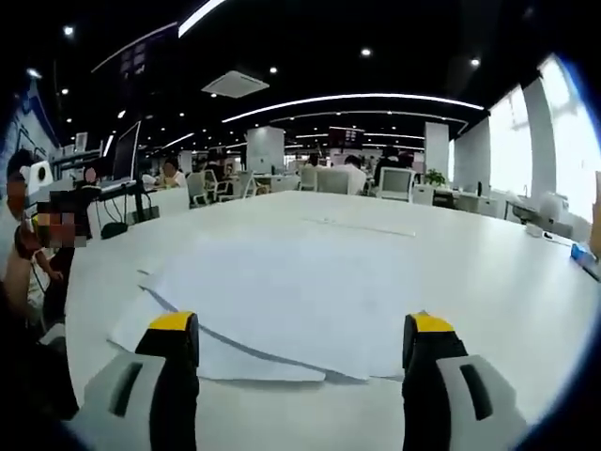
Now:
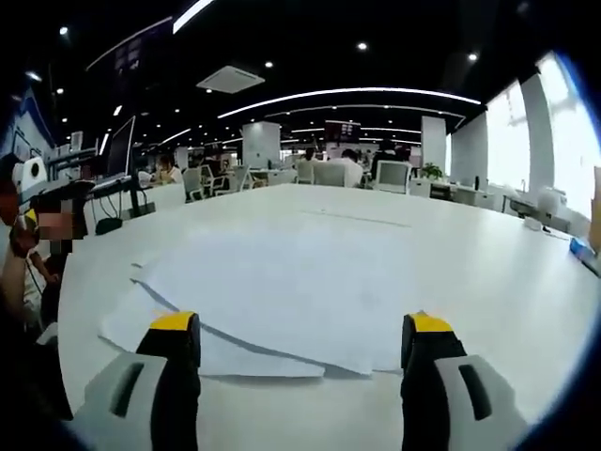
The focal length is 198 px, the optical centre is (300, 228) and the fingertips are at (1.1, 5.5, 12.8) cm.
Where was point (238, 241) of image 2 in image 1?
[241, 249]
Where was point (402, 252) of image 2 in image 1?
[403, 261]
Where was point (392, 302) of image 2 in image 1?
[393, 309]
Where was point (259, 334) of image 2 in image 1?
[263, 340]
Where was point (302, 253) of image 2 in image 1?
[305, 261]
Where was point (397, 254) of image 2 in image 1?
[398, 263]
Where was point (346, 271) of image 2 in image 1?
[347, 279]
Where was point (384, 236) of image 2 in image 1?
[386, 245]
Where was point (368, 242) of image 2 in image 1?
[370, 251]
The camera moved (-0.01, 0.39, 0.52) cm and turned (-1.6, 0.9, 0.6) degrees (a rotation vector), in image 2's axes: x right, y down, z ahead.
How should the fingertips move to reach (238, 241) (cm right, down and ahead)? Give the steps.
Match in image 1: (241, 249)
Lens distortion: small
With the camera's turn undone = (241, 249) rotated by (1.6, -0.9, -0.6) degrees = (238, 244)
Disparity in y = 244 − 241 = 3 px, too small to triangulate
Depth by eye ≈ 32.5 cm
Right of the camera ≈ -10.7 cm
Down from the camera ≈ 2.3 cm
Offset = (right, down, depth) − fingertips = (-10.7, 2.3, 32.5) − (1.1, 5.5, 12.8) = (-11.8, -3.2, 19.7) cm
Is that point where the fingertips would close? no
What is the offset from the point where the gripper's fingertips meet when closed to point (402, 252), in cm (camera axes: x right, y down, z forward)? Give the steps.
Match in image 1: (403, 261)
Lens distortion: too large to triangulate
Depth by eye ≈ 28.0 cm
Right of the camera ≈ 15.9 cm
Down from the camera ≈ 3.7 cm
Offset = (right, down, depth) − fingertips = (15.9, 3.7, 28.0) − (1.1, 5.5, 12.8) = (14.8, -1.8, 15.2) cm
Is that point where the fingertips would close? no
